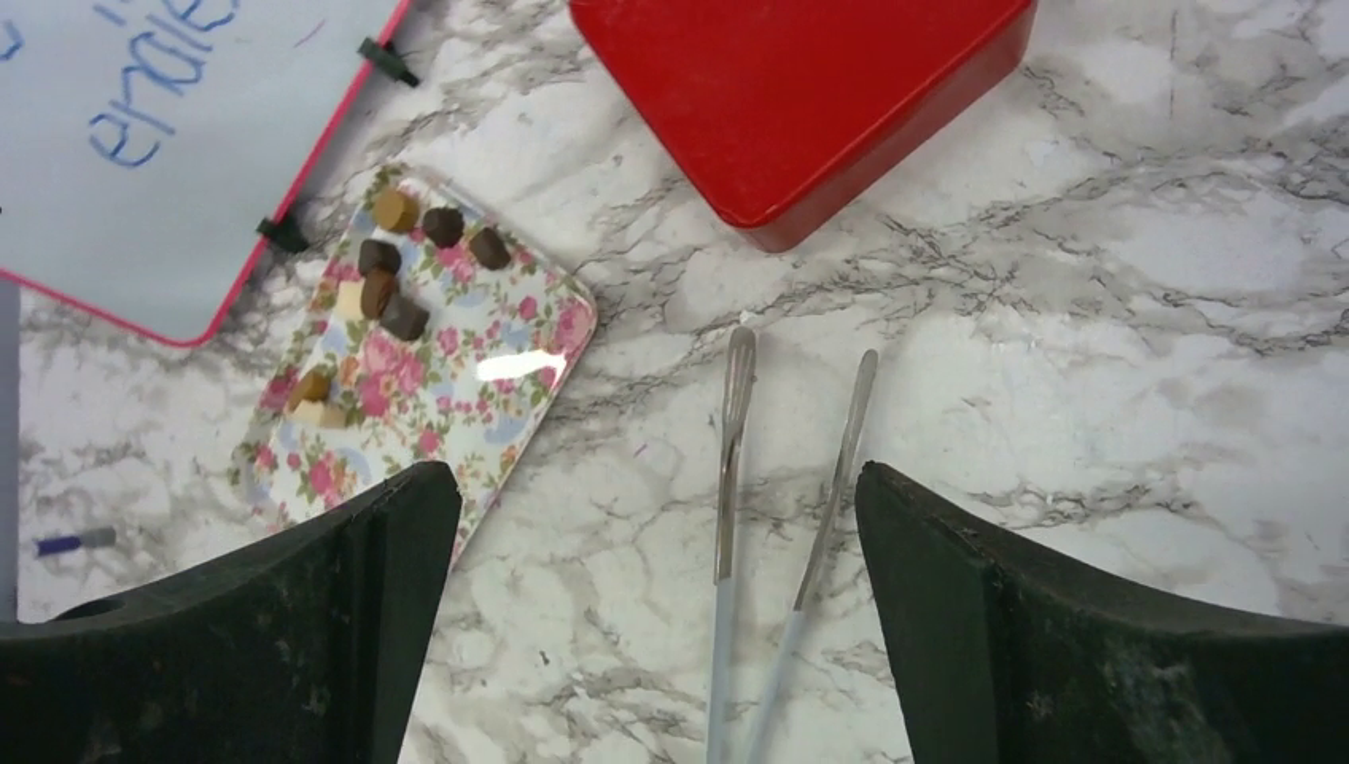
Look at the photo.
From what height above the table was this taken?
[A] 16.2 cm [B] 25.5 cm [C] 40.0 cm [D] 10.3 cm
C
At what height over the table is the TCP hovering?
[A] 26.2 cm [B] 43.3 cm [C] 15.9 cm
A
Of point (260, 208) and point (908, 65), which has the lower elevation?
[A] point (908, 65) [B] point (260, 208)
B
